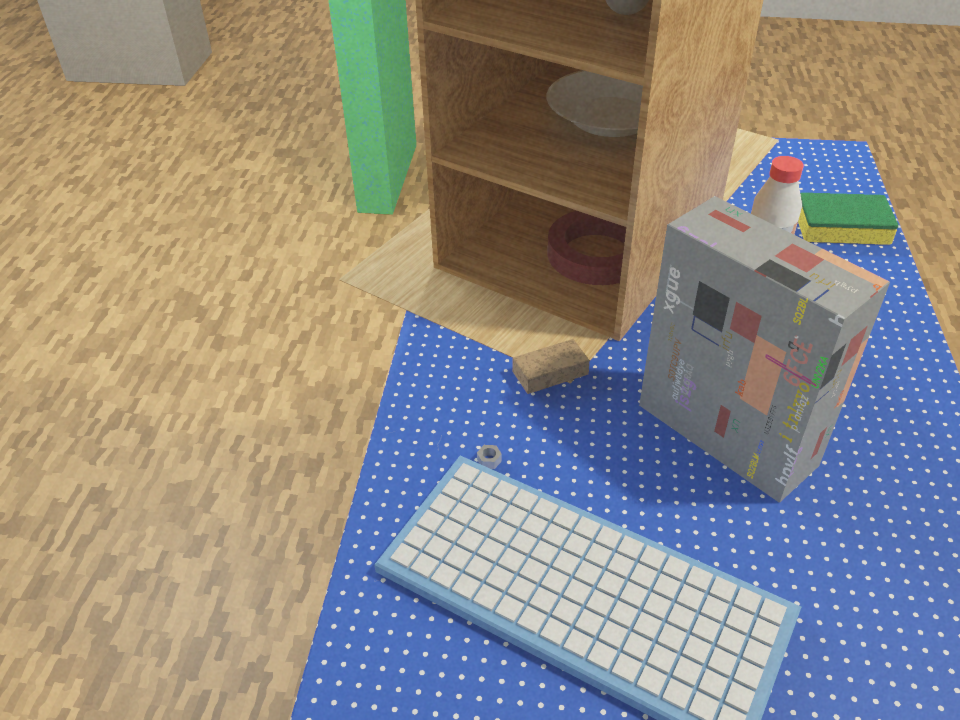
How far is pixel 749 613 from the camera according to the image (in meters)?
0.65

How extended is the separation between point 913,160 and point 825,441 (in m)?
2.57

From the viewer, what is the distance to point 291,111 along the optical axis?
324.5 cm

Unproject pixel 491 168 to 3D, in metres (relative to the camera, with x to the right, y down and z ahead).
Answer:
(0.011, -0.190, 0.865)

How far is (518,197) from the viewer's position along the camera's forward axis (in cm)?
107.6

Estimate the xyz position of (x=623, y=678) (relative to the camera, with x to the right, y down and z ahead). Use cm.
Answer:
(10.1, 22.4, 61.2)

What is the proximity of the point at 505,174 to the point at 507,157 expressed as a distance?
32 millimetres

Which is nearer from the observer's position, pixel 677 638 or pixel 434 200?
pixel 677 638

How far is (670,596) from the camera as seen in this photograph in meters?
0.66

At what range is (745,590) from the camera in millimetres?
660

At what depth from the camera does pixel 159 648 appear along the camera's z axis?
1.67 meters

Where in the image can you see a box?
(550, 366)

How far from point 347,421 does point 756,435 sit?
148.0 centimetres

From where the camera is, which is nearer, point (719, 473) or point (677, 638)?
point (677, 638)

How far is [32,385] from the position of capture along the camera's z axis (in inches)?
86.72

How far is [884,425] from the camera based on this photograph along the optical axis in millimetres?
801

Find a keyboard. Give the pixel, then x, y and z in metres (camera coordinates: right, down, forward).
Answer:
[593, 597], at (0.086, 0.179, 0.658)

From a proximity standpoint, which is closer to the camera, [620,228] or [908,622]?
[908,622]

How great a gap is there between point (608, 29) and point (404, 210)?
201.9 centimetres
